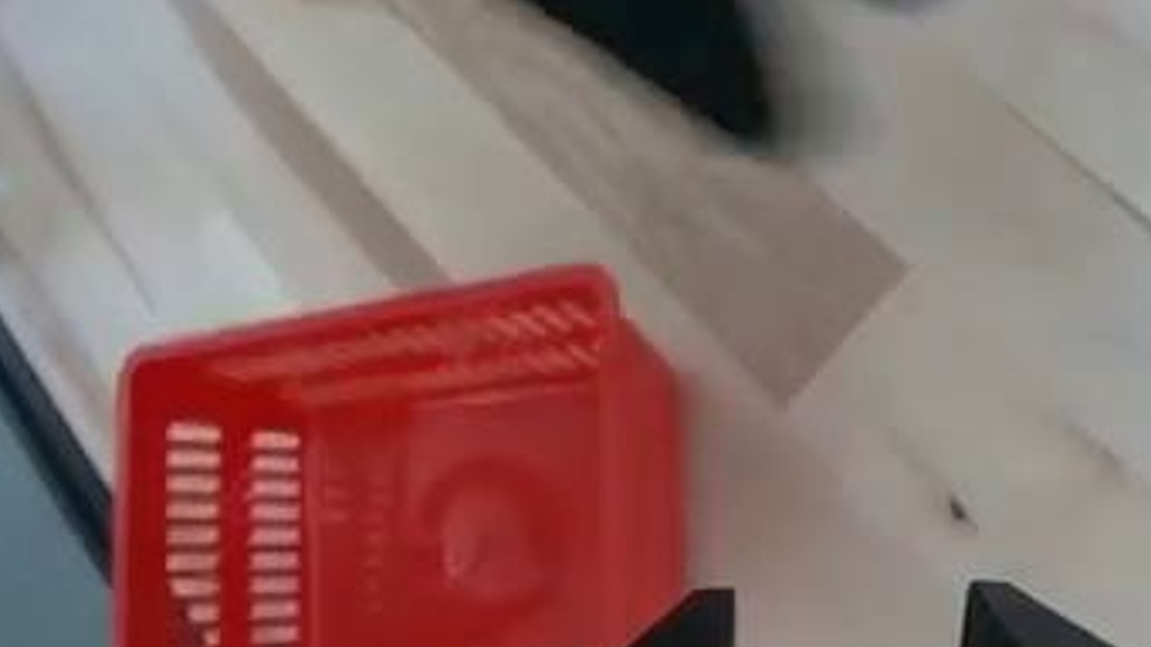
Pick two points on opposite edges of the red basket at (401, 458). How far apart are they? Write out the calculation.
Real size ≈ 14.4 cm
Edges: (116, 530), (682, 530)
Size in the image = 682 - 116 = 566 px
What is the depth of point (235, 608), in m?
0.305
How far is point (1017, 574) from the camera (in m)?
0.251
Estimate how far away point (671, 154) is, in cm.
29.9
